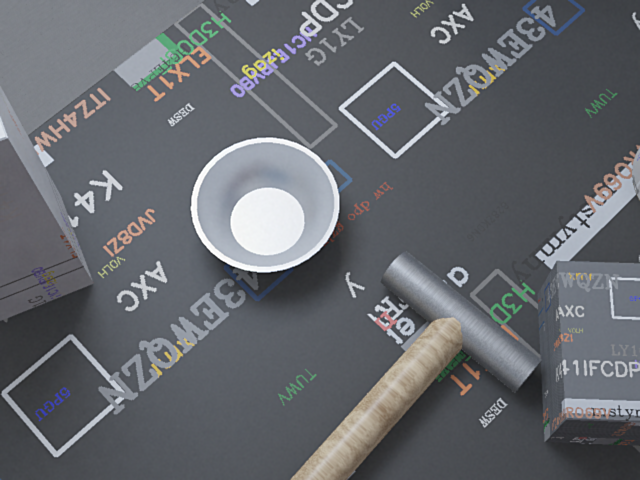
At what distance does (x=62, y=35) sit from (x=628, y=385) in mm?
1348

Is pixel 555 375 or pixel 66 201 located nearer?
pixel 555 375

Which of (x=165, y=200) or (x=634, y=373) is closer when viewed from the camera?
(x=634, y=373)

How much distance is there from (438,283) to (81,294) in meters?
0.234

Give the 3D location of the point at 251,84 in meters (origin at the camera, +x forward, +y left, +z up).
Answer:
(0.729, 0.050, 0.112)

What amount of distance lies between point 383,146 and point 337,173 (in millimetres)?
39

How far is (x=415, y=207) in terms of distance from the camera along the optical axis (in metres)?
0.690

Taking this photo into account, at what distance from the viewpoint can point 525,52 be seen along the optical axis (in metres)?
0.739

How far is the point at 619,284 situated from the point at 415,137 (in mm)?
185

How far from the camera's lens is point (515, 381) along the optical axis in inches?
24.39

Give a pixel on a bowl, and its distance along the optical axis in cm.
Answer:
[265,205], 68.6 cm

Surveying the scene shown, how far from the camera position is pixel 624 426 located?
1.901 ft

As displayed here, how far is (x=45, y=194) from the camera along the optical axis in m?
0.571

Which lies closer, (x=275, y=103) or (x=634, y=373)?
(x=634, y=373)

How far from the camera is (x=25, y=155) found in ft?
1.785

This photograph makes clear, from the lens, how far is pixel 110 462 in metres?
0.622

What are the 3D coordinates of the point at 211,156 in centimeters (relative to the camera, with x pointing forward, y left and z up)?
(70.6, 7.6, 5.8)

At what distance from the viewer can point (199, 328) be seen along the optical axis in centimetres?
65.6
